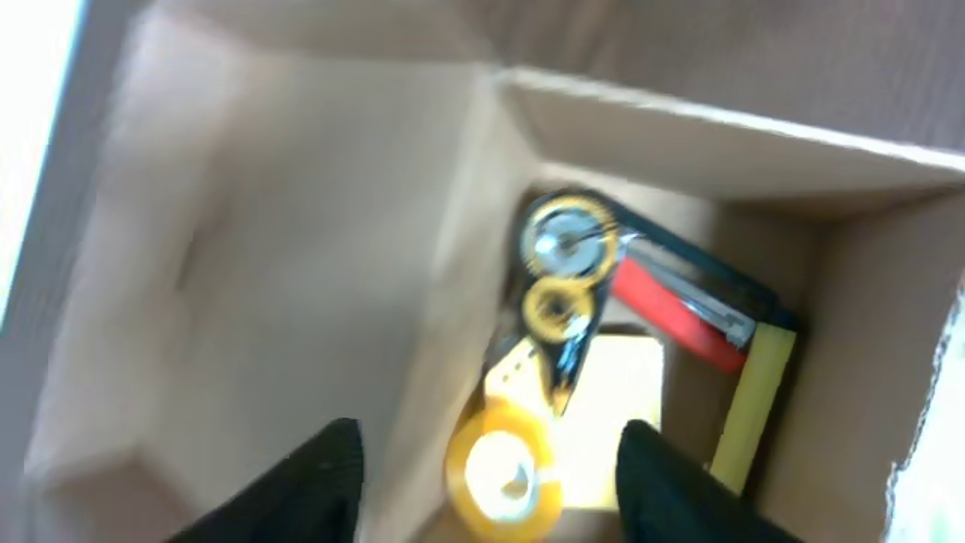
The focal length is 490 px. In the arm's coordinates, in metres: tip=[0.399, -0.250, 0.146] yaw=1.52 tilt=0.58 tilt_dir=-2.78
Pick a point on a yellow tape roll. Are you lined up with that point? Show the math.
Yellow tape roll: at (501, 468)
Where the gripper would land: (554, 367)
Error right in the picture ≈ -0.024 m
Error up in the picture ≈ -0.046 m
Picture right, in the arm's axes = (cos(yaw), sin(yaw)) = (cos(1.52), sin(1.52)) = (0.051, 0.999)
Picture up, in the arm's axes = (-sin(yaw), cos(yaw)) = (-0.999, 0.051)
Move = error right × picture right + error up × picture up = -0.024 × (0.051, 0.999) + (-0.046) × (-0.999, 0.051) = (0.045, -0.026) m
Target = tip + move = (0.399, -0.250) + (0.045, -0.026) = (0.444, -0.276) m
Distance to move = √(0.045² + (-0.026)²) = 0.052 m
Lined up (within 0.02 m)? 0.052 ≥ 0.02, so no
